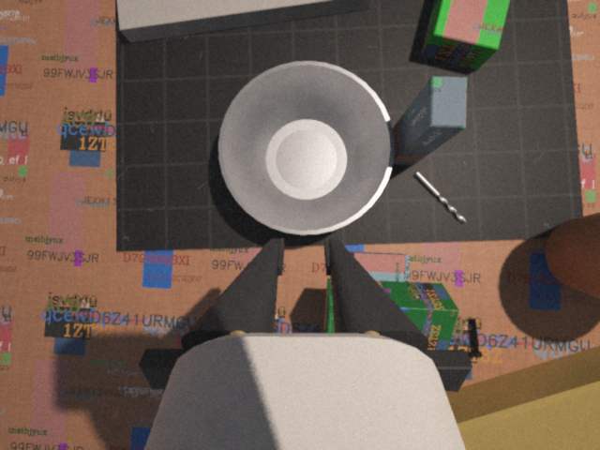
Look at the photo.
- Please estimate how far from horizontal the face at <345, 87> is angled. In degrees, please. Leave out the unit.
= 64
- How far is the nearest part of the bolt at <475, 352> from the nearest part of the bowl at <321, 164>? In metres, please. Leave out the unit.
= 0.130
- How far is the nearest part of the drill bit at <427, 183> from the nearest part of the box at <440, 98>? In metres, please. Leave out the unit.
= 0.006
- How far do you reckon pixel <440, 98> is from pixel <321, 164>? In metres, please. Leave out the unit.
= 0.108
